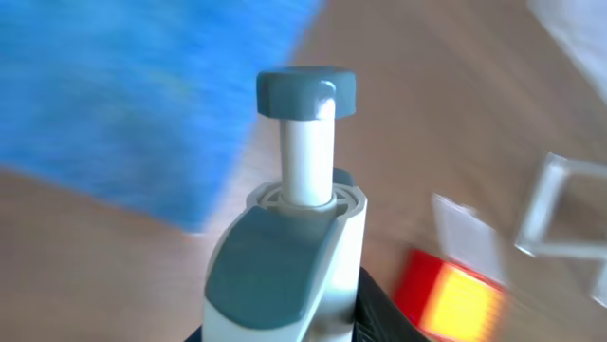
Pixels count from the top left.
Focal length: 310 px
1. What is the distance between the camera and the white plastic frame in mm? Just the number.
493
